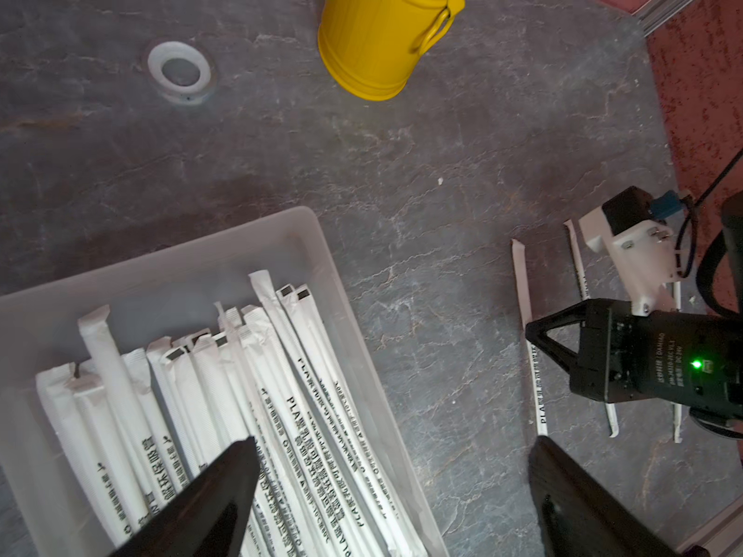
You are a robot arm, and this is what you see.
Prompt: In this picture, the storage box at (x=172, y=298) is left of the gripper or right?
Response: left

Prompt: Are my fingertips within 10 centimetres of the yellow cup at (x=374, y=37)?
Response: nope

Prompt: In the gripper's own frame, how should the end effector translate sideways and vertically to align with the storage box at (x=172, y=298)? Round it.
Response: left 6 inches and down 1 inch

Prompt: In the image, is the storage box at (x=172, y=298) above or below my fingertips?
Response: above

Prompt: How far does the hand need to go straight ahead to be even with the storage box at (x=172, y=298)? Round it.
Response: 5 inches

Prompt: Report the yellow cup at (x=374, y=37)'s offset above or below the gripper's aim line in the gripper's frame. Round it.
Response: up 5 inches

